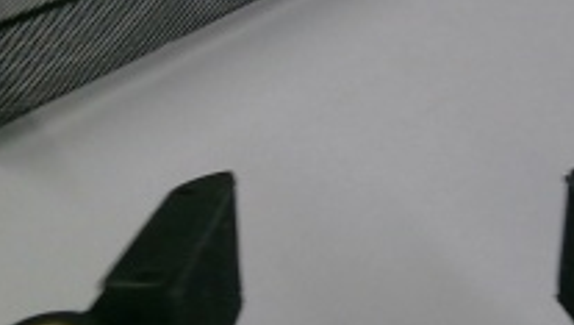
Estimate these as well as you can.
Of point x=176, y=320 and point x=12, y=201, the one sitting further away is point x=12, y=201.
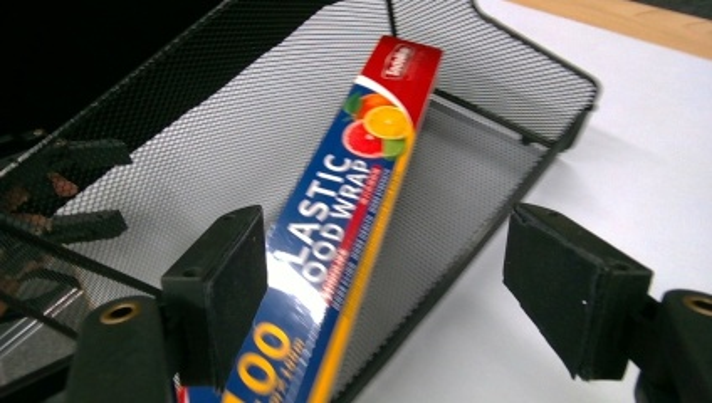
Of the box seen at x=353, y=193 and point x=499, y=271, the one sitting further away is point x=499, y=271.
